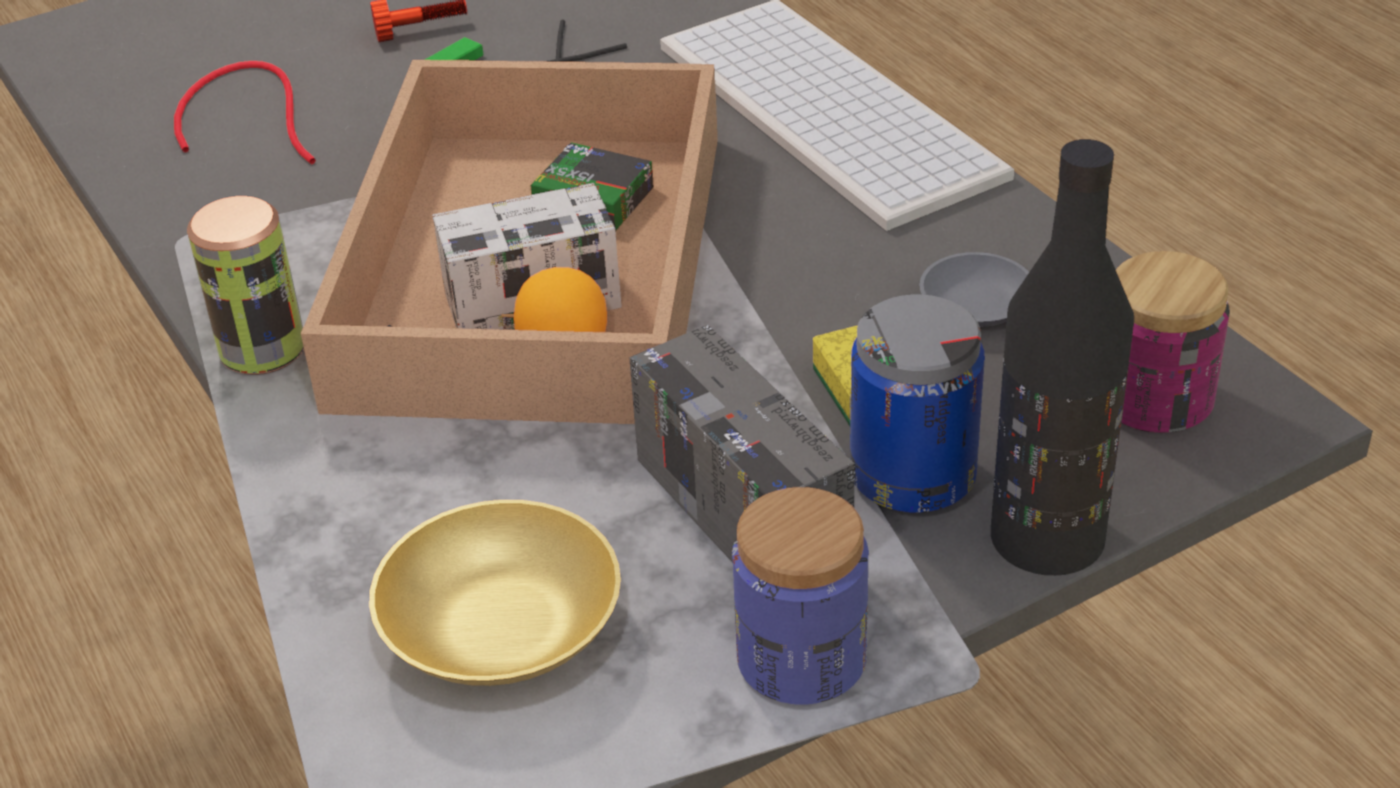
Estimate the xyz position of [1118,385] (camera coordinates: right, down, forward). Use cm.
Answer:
(25.4, -0.5, 117.2)

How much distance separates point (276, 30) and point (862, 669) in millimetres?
991

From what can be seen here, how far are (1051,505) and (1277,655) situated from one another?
1.30m

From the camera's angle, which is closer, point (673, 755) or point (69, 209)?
point (673, 755)

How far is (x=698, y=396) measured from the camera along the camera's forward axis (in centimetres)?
126.3

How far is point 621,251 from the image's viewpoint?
5.084 ft

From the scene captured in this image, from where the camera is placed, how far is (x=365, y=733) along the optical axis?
3.865ft

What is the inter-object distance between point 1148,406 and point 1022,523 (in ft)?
0.54

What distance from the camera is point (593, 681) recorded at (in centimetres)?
120.3

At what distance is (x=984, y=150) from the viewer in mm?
1624

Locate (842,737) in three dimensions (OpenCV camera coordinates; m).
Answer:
(0.171, 0.413, 2.323)

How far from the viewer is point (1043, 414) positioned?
1176 mm

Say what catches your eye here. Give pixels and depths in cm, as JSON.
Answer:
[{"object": "can", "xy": [247, 284], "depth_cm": 139.4}, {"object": "keyboard", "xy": [839, 114], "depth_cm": 167.2}]

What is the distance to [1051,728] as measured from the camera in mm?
2320

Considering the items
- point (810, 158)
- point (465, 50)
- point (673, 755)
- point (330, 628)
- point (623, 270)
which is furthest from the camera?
point (465, 50)

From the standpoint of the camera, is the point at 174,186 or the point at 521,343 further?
the point at 174,186

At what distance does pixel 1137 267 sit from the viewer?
1.34 metres

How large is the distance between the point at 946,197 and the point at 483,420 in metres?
0.44
